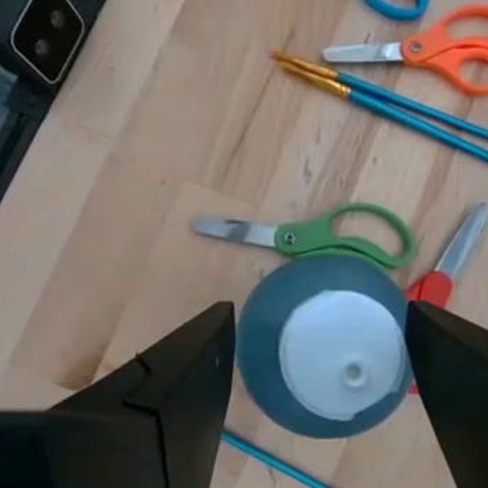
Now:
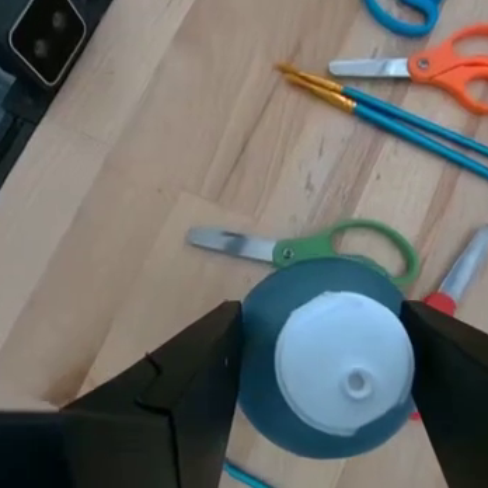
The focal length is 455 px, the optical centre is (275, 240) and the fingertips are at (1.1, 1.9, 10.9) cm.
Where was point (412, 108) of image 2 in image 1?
[406, 92]
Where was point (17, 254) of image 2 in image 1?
[29, 249]
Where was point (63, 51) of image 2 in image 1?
[63, 49]
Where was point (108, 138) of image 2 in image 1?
[111, 132]
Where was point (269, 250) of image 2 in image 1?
[271, 235]
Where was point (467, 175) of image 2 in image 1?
[461, 156]
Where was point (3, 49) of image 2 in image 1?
[5, 50]
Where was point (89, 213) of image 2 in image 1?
[95, 207]
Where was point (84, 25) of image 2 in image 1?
[82, 22]
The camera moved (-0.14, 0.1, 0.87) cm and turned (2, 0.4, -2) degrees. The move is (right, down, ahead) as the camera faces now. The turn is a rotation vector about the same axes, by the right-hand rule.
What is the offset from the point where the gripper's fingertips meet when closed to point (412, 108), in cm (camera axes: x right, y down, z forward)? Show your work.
In image 1: (406, 92)
Lens distortion: small
Corrected for the turn = (406, 92) rotated by (-2, -0.4, 2) degrees = (406, 114)
Disparity in x = 406 − 412 = -6 px, too small to triangulate
Depth ≈ 26.7 cm
Right of the camera = (x − centre x) × depth / focal length = (412 − 275) × 26.7 / 455 = 8.0 cm
Down from the camera = (y − centre y) × depth / focal length = (108 − 240) × 26.7 / 455 = -7.7 cm
Offset = (right, down, depth) − fingertips = (8.0, -7.7, 26.7) − (1.1, 1.9, 10.9) = (6.9, -9.6, 15.8) cm
Would closing now pinch that exact spot? no
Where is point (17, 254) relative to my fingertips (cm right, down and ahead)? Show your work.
In image 1: (29, 249)
Lens distortion: small
Corrected for the turn = (29, 249) rotated by (-2, -0.4, 2) degrees = (24, 256)
Disparity in x = 24 − 17 = 7 px, too small to triangulate
Depth ≈ 24.2 cm
Right of the camera ≈ -13.9 cm
Down from the camera ≈ 0.8 cm
Offset = (right, down, depth) − fingertips = (-13.9, 0.8, 24.2) − (1.1, 1.9, 10.9) = (-15.0, -1.1, 13.3) cm
Would closing now pinch that exact spot? no
